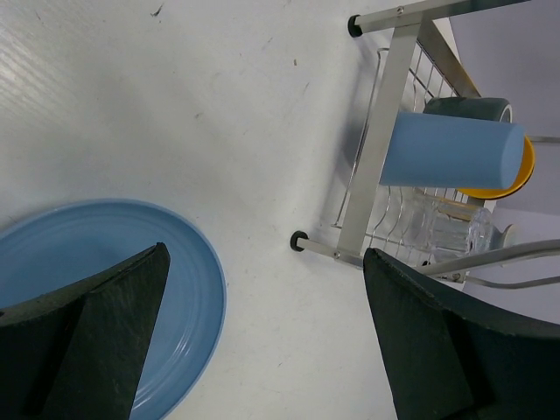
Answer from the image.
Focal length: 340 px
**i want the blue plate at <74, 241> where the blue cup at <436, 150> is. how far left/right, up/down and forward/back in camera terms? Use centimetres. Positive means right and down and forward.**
(29.4, -7.9, 9.4)

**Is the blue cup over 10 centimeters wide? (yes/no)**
no

